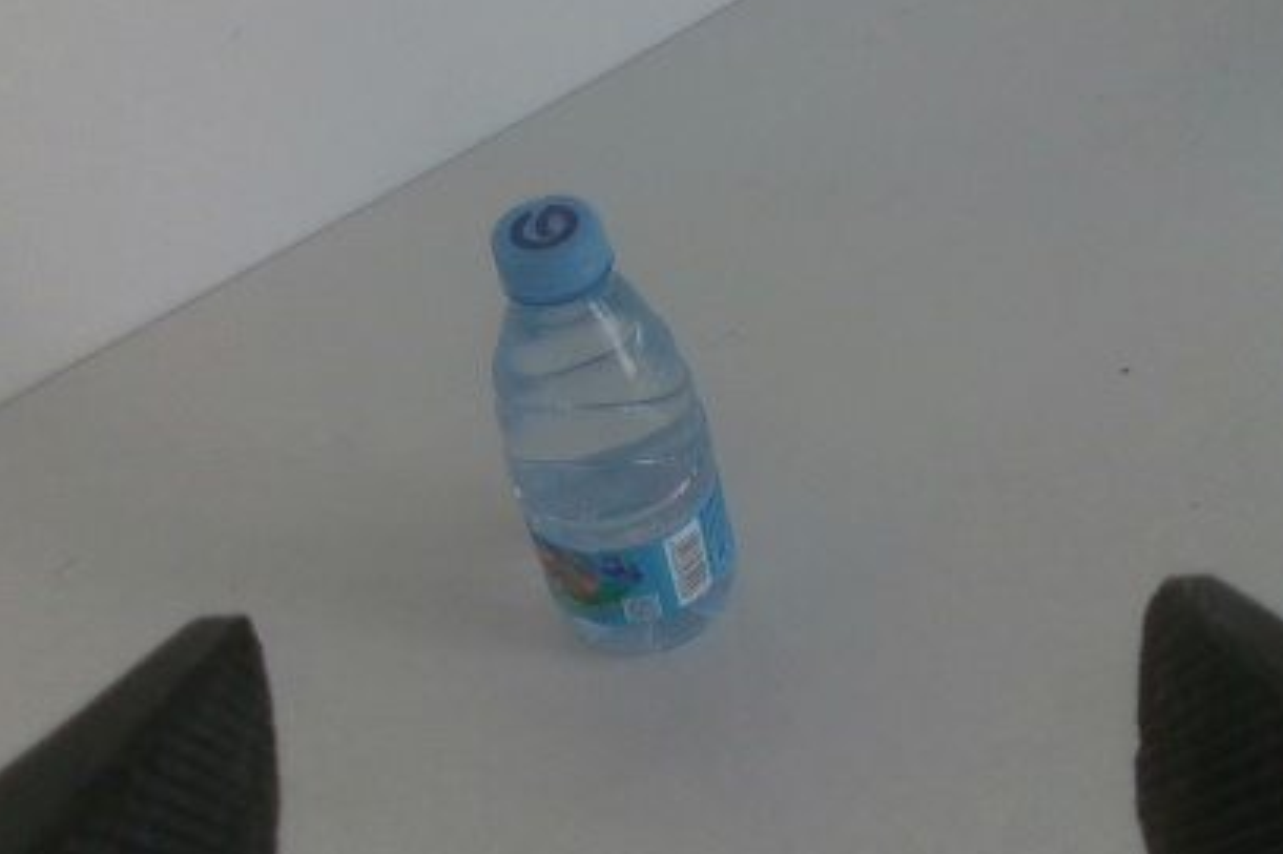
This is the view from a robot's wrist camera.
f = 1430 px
Operator: Not the length, the width: how wide is the bottle seen at <609, 449>? Round it.
Robot: 6 cm.
